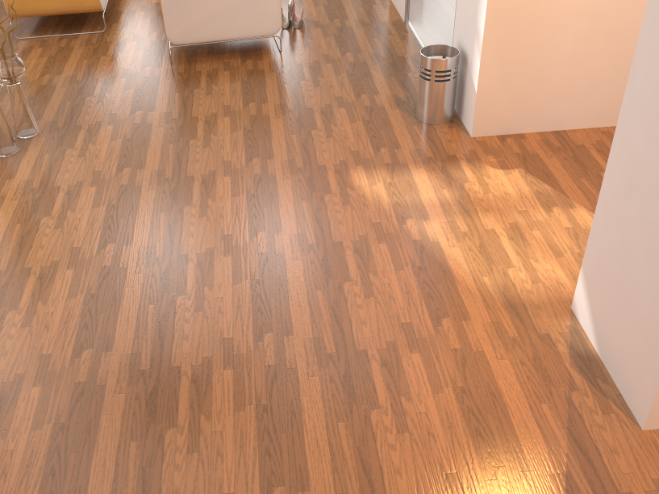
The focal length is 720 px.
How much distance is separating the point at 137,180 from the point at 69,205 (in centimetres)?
43

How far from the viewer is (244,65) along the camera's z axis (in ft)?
18.5

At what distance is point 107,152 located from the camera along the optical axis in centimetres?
456

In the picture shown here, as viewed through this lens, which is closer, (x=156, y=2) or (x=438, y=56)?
(x=438, y=56)

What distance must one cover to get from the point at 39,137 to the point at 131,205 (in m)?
1.19

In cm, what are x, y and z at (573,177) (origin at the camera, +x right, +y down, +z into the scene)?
(140, -40, 420)

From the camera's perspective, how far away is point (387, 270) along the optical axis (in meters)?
3.53

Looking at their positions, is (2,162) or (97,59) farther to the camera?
(97,59)

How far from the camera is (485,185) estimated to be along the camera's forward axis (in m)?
4.14

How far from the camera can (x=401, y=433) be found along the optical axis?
273cm

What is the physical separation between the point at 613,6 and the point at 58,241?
11.1ft

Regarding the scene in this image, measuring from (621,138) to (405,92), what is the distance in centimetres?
261

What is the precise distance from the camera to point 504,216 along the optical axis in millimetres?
3885

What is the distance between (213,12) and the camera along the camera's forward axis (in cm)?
548

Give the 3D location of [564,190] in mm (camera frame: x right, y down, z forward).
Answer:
(1313, -313, 4079)

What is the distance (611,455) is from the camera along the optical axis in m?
2.64

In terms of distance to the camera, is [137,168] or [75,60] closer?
[137,168]

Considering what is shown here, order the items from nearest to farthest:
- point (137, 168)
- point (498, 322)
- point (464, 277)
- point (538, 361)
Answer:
point (538, 361)
point (498, 322)
point (464, 277)
point (137, 168)

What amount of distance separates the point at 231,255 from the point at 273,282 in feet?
1.06

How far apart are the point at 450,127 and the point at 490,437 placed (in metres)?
2.51

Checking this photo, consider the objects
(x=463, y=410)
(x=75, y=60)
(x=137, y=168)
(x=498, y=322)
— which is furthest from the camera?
(x=75, y=60)

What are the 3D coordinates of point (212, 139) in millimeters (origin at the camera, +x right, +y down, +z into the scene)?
(-767, -705, 4666)

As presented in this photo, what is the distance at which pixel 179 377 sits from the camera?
297 cm
